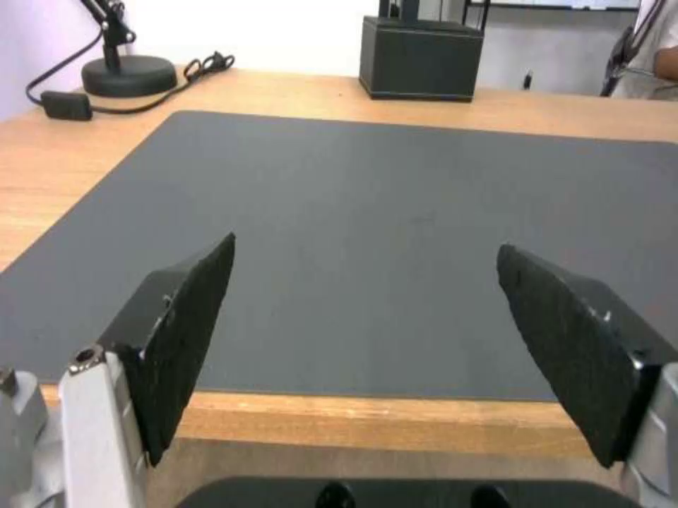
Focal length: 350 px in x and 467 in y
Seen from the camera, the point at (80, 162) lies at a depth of 0.386 metres.
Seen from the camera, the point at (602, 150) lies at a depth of 0.503 metres.
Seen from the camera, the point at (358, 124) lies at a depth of 0.520 metres.
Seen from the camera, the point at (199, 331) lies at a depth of 0.105 metres.
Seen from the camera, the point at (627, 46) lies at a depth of 1.840 metres.
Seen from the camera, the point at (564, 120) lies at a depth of 0.607 metres.
